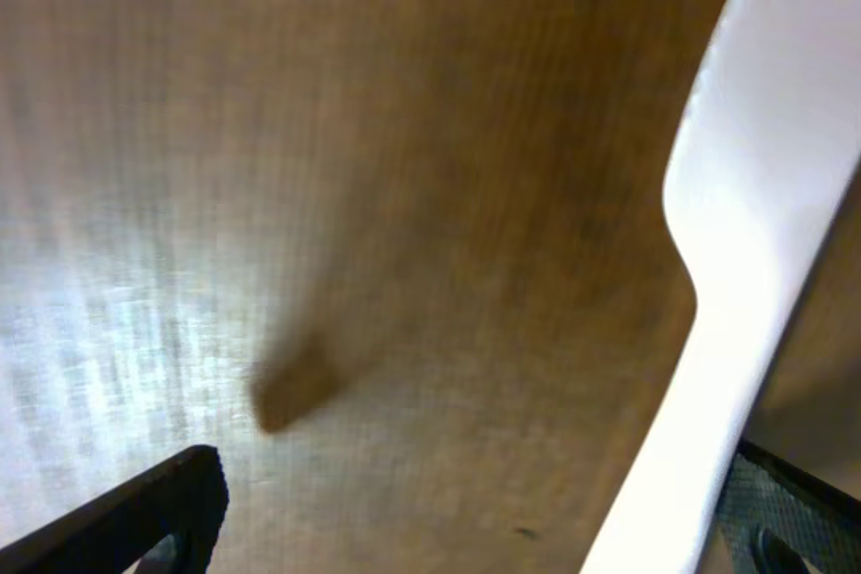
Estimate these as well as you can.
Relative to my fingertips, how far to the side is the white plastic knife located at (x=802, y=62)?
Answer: Right 4.3cm.
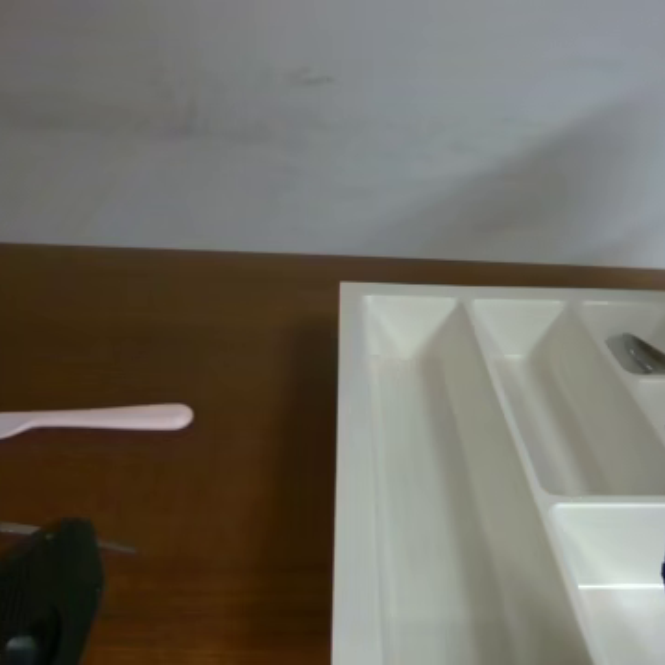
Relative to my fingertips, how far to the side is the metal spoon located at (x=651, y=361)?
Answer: Right 19.6cm.
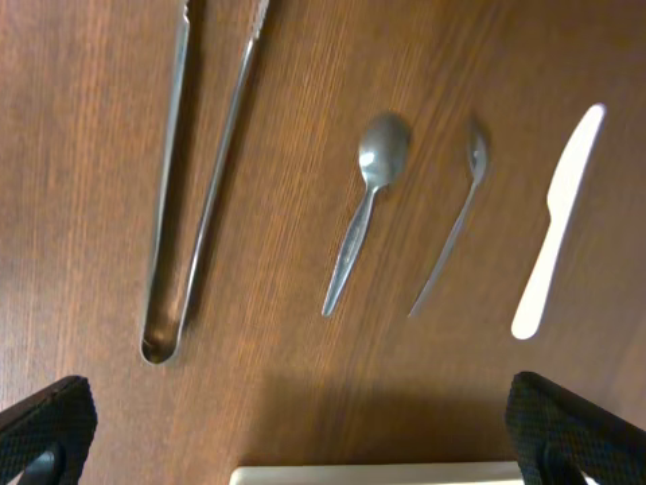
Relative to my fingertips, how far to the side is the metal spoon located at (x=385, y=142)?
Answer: Right 4.9cm.
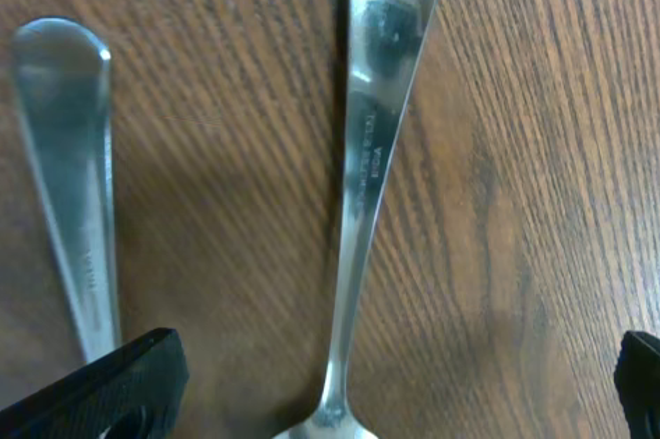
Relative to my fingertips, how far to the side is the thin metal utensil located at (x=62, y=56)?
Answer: Left 6.7cm.
